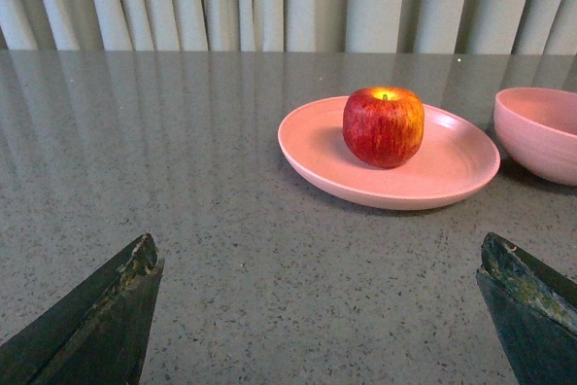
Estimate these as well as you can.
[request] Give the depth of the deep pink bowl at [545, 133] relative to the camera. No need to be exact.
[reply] 30 cm
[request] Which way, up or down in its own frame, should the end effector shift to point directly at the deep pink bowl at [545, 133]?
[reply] down
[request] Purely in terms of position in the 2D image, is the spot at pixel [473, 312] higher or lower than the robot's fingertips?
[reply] lower
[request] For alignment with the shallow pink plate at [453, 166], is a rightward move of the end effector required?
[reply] yes
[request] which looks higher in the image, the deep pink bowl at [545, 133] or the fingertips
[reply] the deep pink bowl at [545, 133]
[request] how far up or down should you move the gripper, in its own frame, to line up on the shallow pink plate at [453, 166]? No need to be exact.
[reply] 11 cm down
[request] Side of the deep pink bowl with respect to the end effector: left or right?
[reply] right
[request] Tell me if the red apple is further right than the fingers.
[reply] yes
